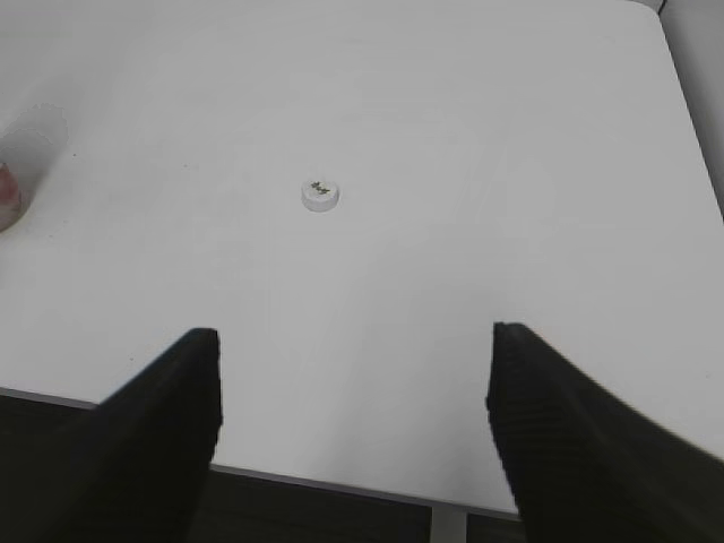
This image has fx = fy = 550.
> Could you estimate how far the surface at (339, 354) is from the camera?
14.9 in.
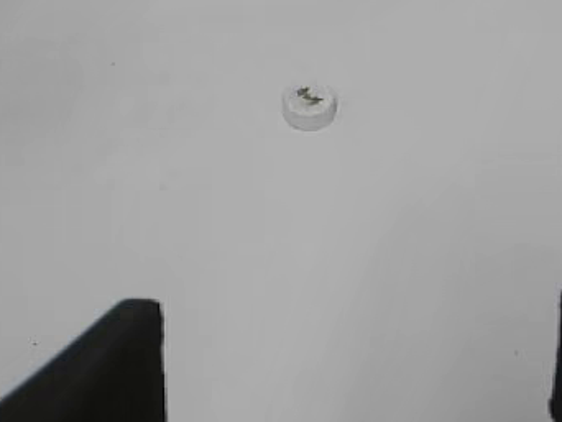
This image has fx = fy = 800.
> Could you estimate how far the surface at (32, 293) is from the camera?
15.9 in.
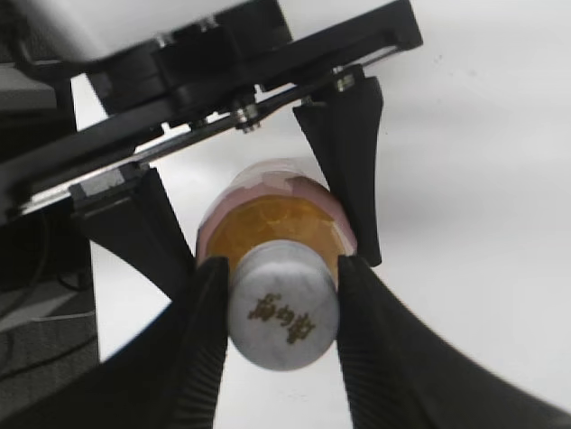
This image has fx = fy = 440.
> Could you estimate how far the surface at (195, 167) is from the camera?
13.0 in.
